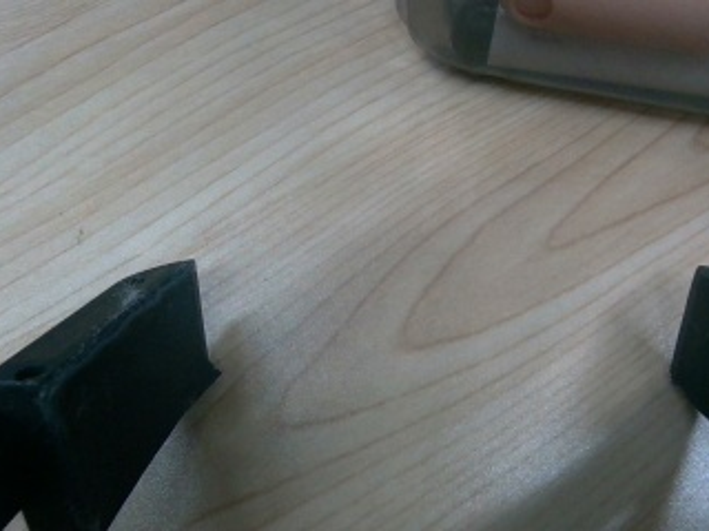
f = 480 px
What's the straight distance from the surface at <326, 403> over to the surface at <293, 213>? 45 millimetres
What's the z-distance of the table at pixel <368, 200> from the camera? 115 millimetres
Checking: how far is the surface at <512, 509> from my camera right now? 86 millimetres
Could you estimate how far the surface at <570, 21> is from the camera? 102 millimetres
